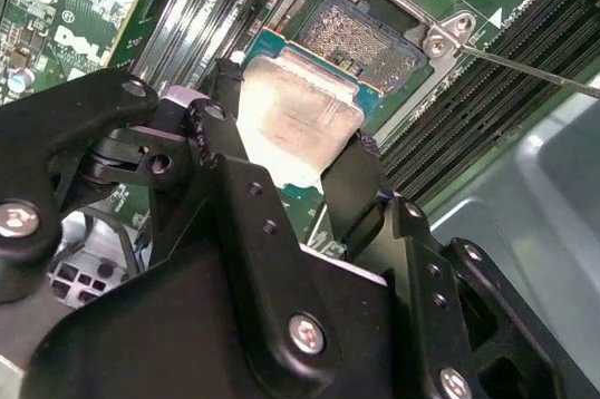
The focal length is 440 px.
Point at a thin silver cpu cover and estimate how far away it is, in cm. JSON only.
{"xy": [299, 113], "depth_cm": 14.3}
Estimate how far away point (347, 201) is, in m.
0.137
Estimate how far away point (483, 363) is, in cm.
9.0
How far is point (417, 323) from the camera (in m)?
0.076
